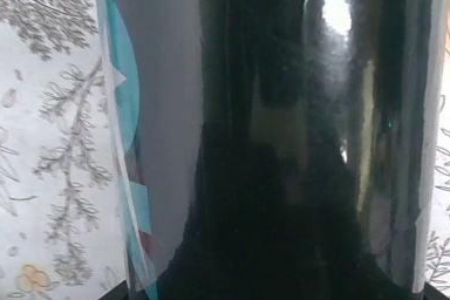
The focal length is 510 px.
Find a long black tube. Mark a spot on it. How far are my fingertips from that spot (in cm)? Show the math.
Where the fingertips would meet: at (281, 272), depth: about 14.9 cm
Long black tube: at (273, 40), depth: about 7.4 cm
Forward = object depth - fingertip depth = 7.4 - 14.9 = -7.5 cm
Right of the fingertips: about 0.0 cm
Down from the fingertips: about -4.3 cm
Straight-line distance = sqrt(forward^2 + right^2 + down^2) = sqrt((-7.5)^2 + 0.0^2 + (-4.3)^2) = 8.6 cm
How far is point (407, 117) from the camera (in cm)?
8.5
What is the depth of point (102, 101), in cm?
19.8
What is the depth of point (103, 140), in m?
0.205
